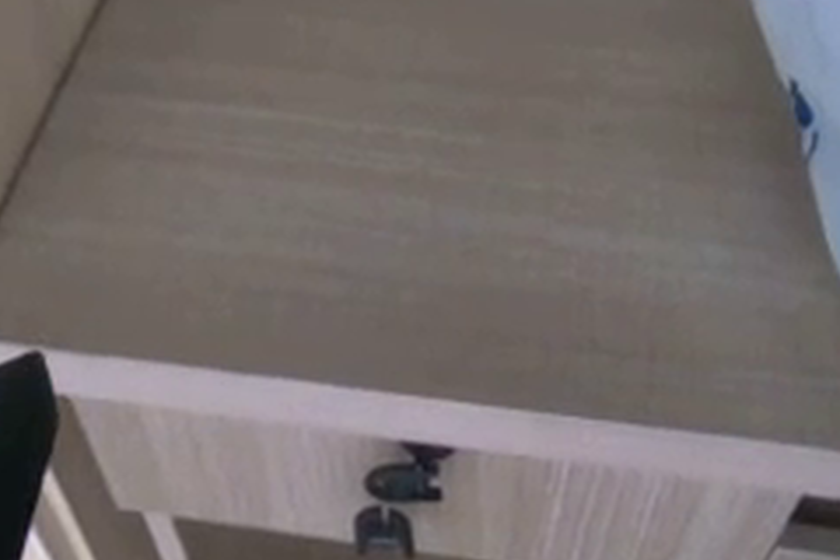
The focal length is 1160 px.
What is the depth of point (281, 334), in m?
0.407
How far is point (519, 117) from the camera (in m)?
0.469
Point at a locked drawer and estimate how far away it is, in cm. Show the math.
Location: (593, 519)
Edges: (100, 457), (770, 542)
Size in pixels = √((770 − 100)² + (542 − 457)²) = 675 px
Physical size ≈ 28.3 cm
Distance = focal length × physical size / size in pixels = 1160 × 28.3 / 675 = 48.6 cm
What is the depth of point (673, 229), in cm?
43.6
